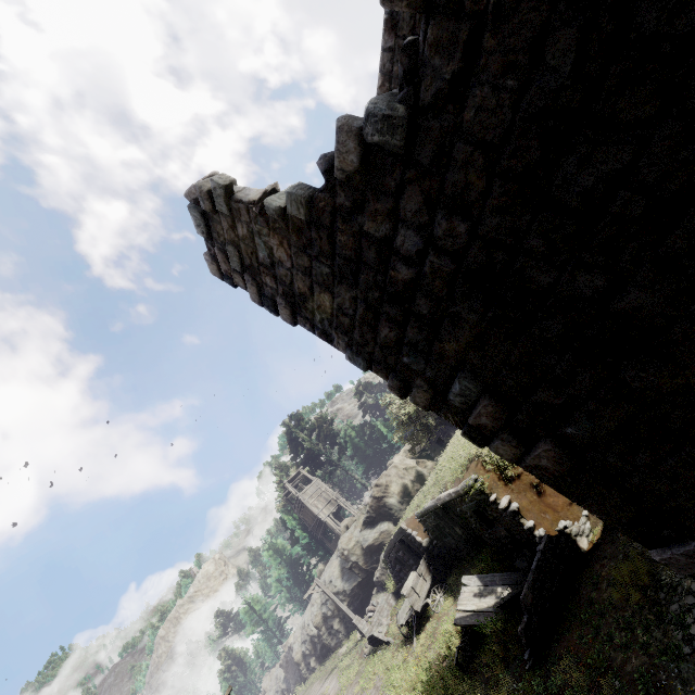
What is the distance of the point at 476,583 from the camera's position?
11266 millimetres

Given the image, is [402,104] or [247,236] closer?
[402,104]

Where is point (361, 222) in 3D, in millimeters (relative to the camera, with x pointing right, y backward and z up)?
(156, -3984, 1438)

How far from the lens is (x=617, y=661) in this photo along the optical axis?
625cm

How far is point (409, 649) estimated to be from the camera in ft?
47.4

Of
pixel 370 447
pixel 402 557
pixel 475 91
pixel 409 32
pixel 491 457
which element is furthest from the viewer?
pixel 370 447

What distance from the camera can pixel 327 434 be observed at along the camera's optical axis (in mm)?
46281

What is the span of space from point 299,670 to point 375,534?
2508 centimetres

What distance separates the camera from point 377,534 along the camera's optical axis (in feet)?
90.5

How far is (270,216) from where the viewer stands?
4.98m

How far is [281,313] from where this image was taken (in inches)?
251

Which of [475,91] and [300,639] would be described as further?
[300,639]

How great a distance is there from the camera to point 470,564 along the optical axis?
49.9 feet

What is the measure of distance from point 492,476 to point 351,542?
72.3 ft

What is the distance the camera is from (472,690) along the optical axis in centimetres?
935

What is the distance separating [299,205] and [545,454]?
171 inches

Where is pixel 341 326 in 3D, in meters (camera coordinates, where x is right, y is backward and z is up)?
(-0.09, -5.50, 0.34)

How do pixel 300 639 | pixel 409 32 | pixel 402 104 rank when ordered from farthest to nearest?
1. pixel 300 639
2. pixel 409 32
3. pixel 402 104

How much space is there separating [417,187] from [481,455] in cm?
1033

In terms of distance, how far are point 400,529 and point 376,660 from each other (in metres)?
5.79

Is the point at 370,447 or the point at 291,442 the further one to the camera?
the point at 370,447

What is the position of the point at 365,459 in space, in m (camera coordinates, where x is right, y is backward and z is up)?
(2.72, -52.75, -17.06)

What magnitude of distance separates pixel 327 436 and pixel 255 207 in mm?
43517
